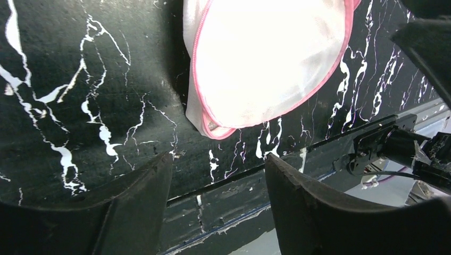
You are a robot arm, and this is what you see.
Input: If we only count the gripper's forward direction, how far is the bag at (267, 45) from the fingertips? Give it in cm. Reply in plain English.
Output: 8.5 centimetres forward.
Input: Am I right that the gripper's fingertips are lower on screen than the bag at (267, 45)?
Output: Yes.
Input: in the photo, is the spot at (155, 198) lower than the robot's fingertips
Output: Yes.
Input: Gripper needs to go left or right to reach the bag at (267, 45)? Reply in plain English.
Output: My answer: right.
